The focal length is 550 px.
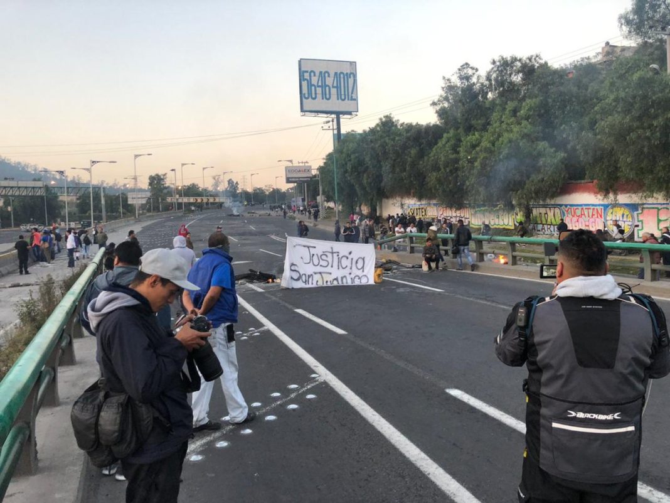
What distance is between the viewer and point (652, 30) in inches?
1077

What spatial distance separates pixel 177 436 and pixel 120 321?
2.17ft

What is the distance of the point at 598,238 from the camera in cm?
271

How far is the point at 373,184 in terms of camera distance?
5262cm

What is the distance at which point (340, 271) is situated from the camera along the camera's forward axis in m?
15.2

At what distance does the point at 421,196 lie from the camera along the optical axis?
4647 centimetres

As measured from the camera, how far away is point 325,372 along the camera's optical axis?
6969mm

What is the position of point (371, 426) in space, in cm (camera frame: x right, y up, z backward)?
(34, -164, -517)

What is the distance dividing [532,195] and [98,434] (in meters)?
30.4

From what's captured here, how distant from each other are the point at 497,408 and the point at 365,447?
5.08 feet

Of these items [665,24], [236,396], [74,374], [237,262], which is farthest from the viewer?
[665,24]

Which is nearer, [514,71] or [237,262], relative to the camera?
[237,262]

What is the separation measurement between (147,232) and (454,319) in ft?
158

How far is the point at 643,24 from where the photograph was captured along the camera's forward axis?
113ft

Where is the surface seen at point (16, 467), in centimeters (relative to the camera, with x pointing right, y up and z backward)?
(-224, -152, -387)

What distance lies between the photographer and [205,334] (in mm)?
2980

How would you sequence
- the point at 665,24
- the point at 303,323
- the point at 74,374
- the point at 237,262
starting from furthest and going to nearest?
the point at 665,24
the point at 237,262
the point at 303,323
the point at 74,374

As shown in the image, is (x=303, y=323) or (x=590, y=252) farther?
(x=303, y=323)

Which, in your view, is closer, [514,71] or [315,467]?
[315,467]

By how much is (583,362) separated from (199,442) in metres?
3.74

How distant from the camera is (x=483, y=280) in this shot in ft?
48.3

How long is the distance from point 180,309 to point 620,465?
31.9 ft

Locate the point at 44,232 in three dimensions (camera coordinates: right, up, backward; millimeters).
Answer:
(-15804, 1059, -30000)
